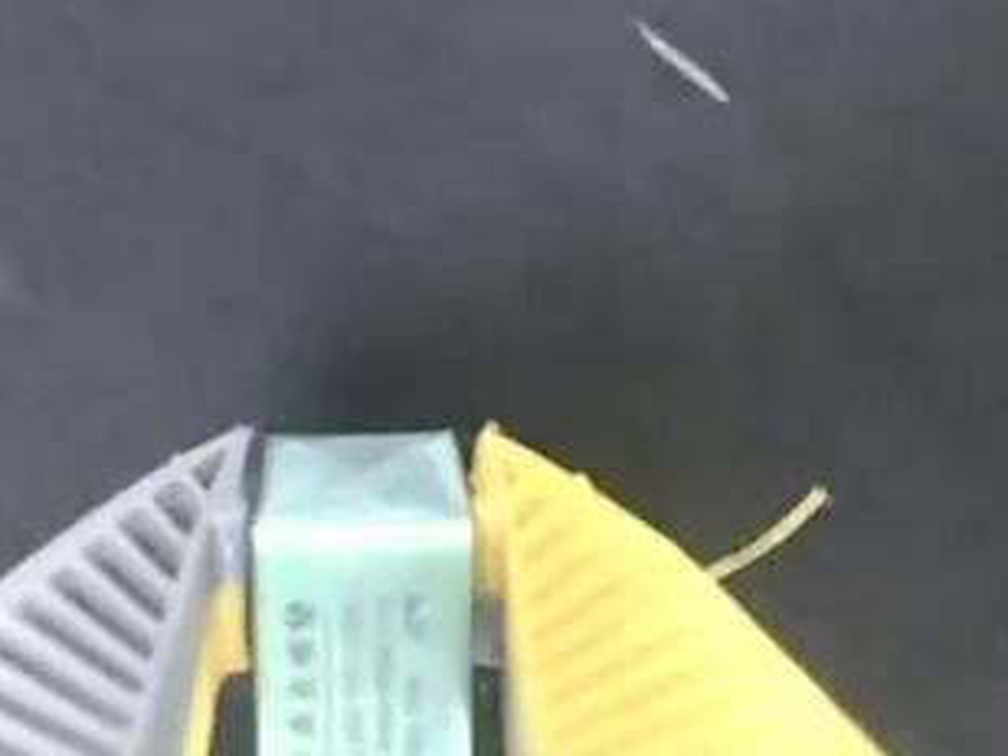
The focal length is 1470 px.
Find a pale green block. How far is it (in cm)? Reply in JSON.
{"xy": [358, 731], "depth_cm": 12.5}
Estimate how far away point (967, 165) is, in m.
0.166
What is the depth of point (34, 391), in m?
0.157
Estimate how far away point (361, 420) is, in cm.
16.4
